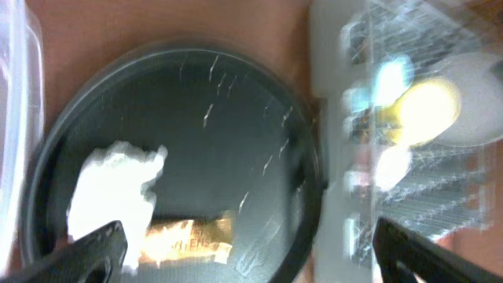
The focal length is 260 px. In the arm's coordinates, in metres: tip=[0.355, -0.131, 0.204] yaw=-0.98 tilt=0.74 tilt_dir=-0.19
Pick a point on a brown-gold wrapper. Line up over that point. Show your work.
Brown-gold wrapper: at (189, 239)
Spot straight below the gripper: (146, 181)
Offset right in the picture ≈ 0.047 m
Offset up in the picture ≈ -0.065 m
Picture right, in the arm's axes = (cos(yaw), sin(yaw)) = (cos(-0.98), sin(-0.98)) = (0.557, -0.830)
Picture up, in the arm's axes = (-sin(yaw), cos(yaw)) = (0.830, 0.557)
Move = offset right × picture right + offset up × picture up = 0.047 × (0.557, -0.830) + (-0.065) × (0.830, 0.557) = (-0.028, -0.075) m
Goal = tip + move = (0.355, -0.131) + (-0.028, -0.075) = (0.327, -0.206) m
Length of the move = √((-0.028)² + (-0.075)²) = 0.080 m
Already lined up (within 0.02 m)? 0.080 ≥ 0.02, so no
